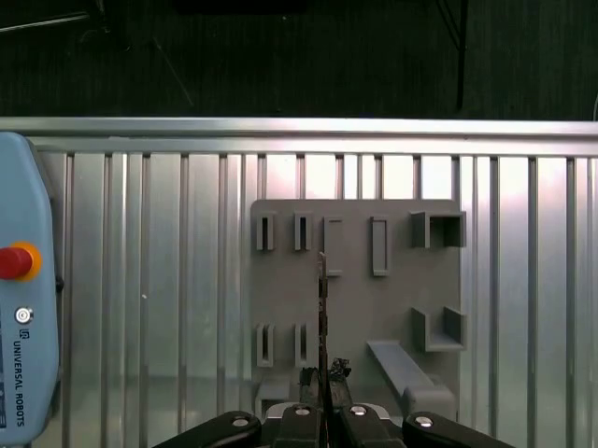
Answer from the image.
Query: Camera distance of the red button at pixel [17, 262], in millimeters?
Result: roughly 322 mm
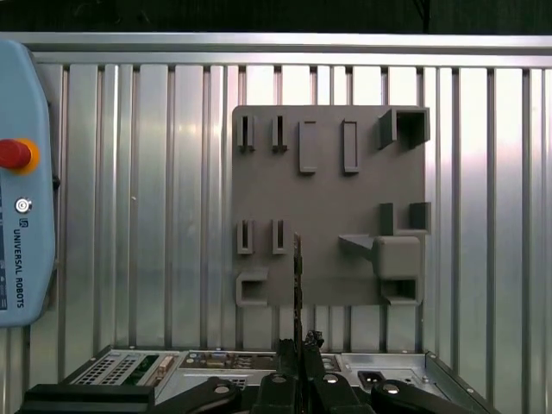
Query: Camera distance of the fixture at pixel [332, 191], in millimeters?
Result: roughly 368 mm
